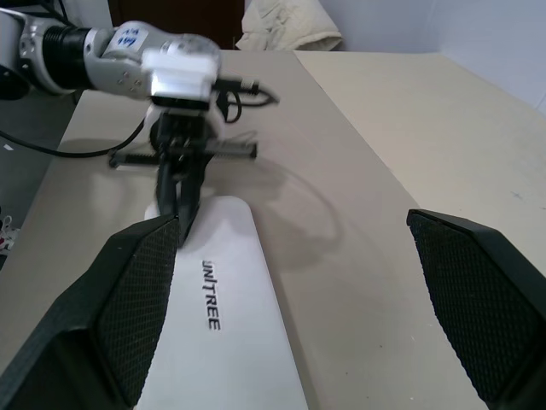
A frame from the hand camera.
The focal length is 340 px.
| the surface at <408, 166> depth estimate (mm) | 414 |
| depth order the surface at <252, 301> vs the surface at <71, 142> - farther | surface at <71, 142> |
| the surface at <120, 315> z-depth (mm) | 62 |
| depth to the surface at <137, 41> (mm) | 295 |
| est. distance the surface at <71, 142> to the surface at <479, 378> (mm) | 439 |
